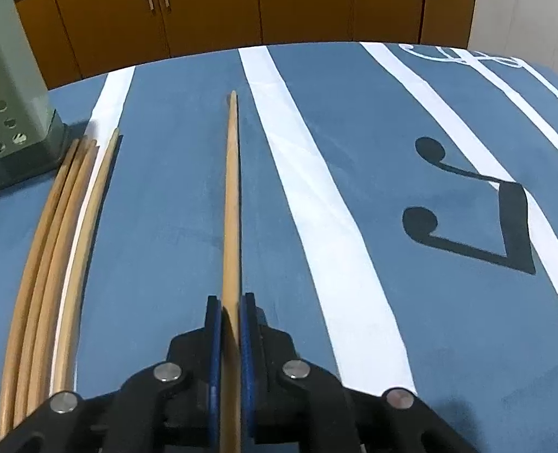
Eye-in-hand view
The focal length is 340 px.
<question>Find the distance between the loose chopsticks at pixel 52,251 and the camera. Tell me briefly.</question>
<answer>14.1 centimetres, roughly.</answer>
<question>The spot at 357,307 and the spot at 173,13: which of them is farther from the lens? Tell me briefly.</question>
<answer>The spot at 173,13, I'd say.</answer>
<question>Does the spot at 57,132 fall at a range of less than 30 centimetres from the camera? Write 1 for yes and 0 for no.</question>
<answer>1</answer>
<question>Distance of the spot at 515,298 from the lens? Tell me briefly.</question>
<answer>The depth is 13.0 centimetres.</answer>
<question>distance the spot at 417,401 and the loose chopsticks at pixel 52,251
Tell me briefly.</question>
<answer>I'd say 16.8 centimetres.</answer>
<question>In the actual world, the spot at 57,132 is how far from the spot at 173,13? Tell me briefly.</question>
<answer>I get 112.5 centimetres.</answer>
<question>which of the spot at 40,275 and the spot at 417,401 does the camera see from farther away
Tell me briefly.</question>
<answer>The spot at 40,275 is further.</answer>
